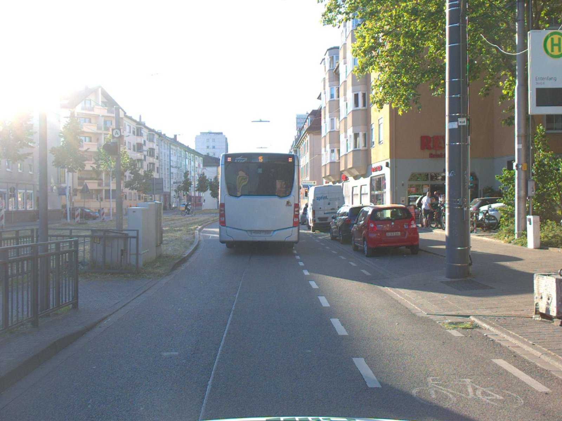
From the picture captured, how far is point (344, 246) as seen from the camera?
21.1 metres

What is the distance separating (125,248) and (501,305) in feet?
24.6

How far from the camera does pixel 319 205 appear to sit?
31953mm

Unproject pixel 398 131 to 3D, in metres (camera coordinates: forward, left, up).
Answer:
(34.40, -7.16, 4.58)

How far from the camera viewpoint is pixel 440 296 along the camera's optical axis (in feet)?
30.7

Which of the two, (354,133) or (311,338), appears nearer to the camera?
(311,338)

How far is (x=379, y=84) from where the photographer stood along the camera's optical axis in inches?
961

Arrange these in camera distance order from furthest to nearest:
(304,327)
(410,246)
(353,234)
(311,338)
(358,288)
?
(353,234)
(410,246)
(358,288)
(304,327)
(311,338)

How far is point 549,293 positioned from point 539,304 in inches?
7.6

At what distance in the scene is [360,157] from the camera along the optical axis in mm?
41057

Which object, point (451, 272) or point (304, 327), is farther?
point (451, 272)

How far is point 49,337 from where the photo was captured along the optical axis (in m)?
6.06

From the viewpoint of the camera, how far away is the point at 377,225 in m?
16.7

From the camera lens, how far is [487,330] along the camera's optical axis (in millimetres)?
7058

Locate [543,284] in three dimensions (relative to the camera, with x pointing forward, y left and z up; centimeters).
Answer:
(759, -350, -95)

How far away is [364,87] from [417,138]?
8.11 metres

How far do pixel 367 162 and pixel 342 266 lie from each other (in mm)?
27309

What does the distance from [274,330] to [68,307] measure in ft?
9.74

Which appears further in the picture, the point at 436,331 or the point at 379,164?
the point at 379,164

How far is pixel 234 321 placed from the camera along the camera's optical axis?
7490 mm

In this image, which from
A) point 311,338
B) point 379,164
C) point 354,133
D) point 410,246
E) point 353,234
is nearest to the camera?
point 311,338

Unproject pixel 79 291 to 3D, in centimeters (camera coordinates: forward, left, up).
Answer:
(967, 344, -131)

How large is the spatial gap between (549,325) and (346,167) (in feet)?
126
